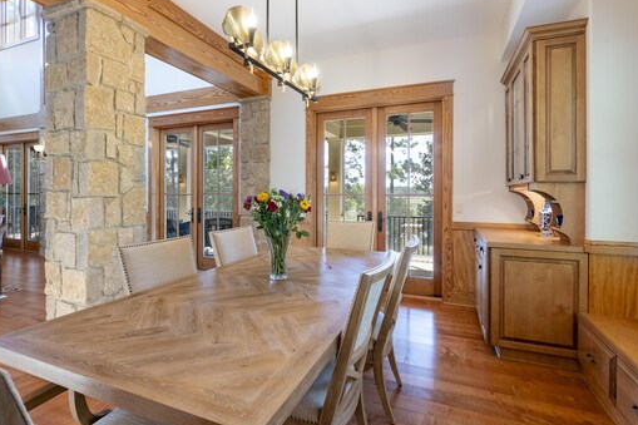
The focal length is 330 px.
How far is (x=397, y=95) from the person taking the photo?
3.89 m

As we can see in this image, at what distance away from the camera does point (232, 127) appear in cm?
480

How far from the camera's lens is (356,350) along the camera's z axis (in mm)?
1290

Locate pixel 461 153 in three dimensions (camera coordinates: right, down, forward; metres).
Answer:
(1.57, -0.66, 3.69)

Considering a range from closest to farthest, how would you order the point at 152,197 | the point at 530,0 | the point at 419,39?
the point at 530,0 < the point at 419,39 < the point at 152,197

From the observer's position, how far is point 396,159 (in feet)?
13.2

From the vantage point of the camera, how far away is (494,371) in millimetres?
2391

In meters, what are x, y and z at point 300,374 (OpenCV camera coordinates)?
(-0.05, 0.45, 0.95)

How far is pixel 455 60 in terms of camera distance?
368 cm

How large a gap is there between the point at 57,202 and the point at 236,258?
50.3 inches

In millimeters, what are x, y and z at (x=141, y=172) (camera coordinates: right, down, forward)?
(-1400, -319, 2594)

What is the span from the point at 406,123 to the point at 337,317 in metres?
3.16

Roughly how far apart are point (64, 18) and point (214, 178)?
114 inches

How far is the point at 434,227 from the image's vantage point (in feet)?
12.8

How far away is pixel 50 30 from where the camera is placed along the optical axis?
2.29m

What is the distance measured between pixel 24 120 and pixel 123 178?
21.0 ft

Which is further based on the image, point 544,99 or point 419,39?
point 419,39

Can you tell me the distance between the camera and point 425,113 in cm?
390

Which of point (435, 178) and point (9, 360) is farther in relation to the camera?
point (435, 178)

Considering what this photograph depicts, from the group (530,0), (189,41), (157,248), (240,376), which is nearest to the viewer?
(240,376)

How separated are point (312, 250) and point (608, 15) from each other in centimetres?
266

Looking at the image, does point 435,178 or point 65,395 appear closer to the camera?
point 65,395

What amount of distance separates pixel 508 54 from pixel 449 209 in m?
1.67
